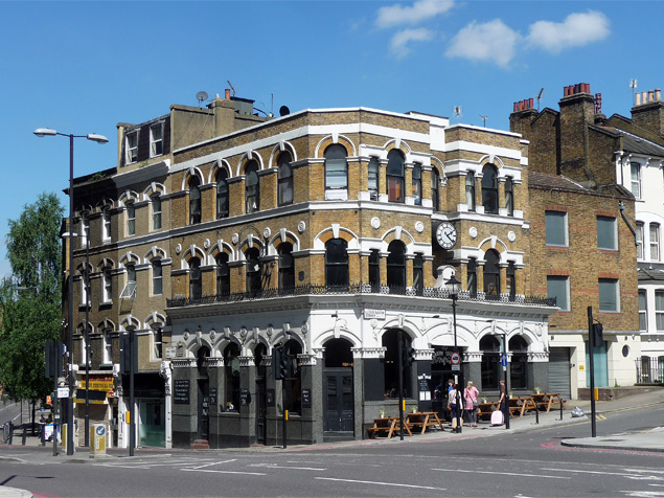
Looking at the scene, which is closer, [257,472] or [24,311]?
[257,472]

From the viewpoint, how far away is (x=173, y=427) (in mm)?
44933

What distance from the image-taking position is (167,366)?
45.3 m

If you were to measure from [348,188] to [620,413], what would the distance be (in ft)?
46.2

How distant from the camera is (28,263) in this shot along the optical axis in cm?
7586

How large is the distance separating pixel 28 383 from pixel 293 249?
1341 inches

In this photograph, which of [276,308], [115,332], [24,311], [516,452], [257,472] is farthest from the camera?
[24,311]

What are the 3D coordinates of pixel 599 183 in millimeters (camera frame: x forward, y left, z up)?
(49008, -13693, 3343)

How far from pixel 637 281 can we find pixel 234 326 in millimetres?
20909

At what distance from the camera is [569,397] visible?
150 feet

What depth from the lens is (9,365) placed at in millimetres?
65363

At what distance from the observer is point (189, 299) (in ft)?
145

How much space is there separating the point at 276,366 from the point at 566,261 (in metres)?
18.6

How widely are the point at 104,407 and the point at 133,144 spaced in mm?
13813

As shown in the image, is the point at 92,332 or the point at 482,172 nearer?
the point at 482,172

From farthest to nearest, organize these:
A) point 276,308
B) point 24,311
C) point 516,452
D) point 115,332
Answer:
1. point 24,311
2. point 115,332
3. point 276,308
4. point 516,452

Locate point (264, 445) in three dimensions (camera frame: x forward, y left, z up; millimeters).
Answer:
(39280, 2787, -8040)

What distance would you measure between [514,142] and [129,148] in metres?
19.8

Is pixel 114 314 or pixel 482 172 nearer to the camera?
pixel 482 172

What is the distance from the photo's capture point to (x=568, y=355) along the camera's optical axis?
46.4 m

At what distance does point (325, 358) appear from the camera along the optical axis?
123 ft

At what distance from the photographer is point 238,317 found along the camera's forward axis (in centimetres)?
4119

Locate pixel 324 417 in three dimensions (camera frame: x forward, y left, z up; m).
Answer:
(36.97, 0.28, -6.52)
